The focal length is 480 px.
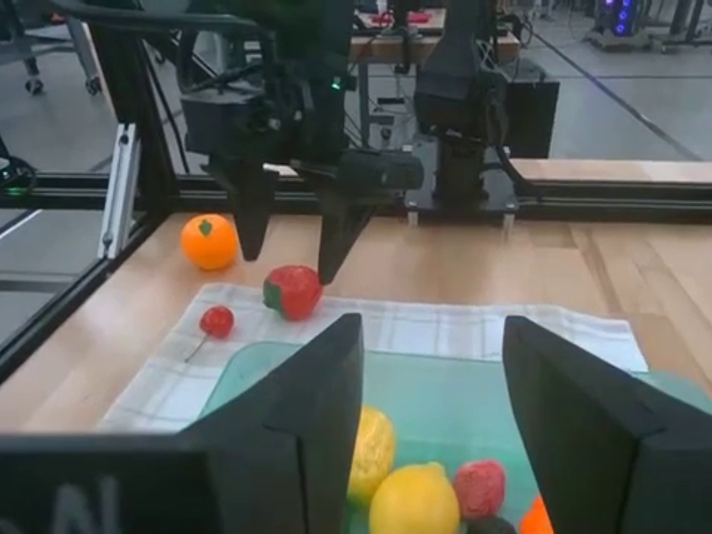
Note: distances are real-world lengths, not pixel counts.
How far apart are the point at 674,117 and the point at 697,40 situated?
2.57 m

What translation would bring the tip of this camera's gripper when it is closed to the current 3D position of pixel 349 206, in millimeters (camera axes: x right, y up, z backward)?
(-23, 58, -217)

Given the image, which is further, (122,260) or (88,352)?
(122,260)

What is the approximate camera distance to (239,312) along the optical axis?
420 mm

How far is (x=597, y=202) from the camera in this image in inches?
20.88

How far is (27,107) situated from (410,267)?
4.59m

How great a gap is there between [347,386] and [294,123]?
242 mm

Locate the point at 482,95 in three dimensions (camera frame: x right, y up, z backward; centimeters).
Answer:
(12.4, 16.7, -45.7)

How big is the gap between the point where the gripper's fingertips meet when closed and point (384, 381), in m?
0.20

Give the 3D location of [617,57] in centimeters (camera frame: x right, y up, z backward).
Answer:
(282.7, 226.5, -492.2)

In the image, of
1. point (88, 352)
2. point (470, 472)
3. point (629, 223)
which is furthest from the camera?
point (629, 223)

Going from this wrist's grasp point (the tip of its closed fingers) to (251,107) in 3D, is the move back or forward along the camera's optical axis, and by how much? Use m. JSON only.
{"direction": "forward", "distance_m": 0.178}

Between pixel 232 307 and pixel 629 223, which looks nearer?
pixel 232 307

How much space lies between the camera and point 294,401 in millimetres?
69

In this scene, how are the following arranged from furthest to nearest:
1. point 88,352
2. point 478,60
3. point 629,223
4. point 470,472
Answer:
point 629,223 > point 478,60 > point 88,352 > point 470,472

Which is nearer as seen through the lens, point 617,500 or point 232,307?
point 617,500

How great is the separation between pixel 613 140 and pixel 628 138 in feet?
0.37

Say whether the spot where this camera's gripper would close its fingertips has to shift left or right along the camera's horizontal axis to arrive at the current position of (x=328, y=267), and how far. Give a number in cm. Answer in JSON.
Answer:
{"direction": "left", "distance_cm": 3.8}

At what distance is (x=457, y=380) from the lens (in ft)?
0.99

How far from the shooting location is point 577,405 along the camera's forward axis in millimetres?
70

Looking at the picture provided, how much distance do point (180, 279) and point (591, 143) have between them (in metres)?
3.14

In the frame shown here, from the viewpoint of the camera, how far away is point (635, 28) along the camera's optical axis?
4.98 meters

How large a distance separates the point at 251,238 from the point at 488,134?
0.26 meters

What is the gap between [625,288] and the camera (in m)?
0.42

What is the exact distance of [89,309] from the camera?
0.45 metres

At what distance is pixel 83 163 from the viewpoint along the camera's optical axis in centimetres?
292.7

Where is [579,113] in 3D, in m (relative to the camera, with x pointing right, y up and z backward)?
(1.712, 1.176, -3.531)
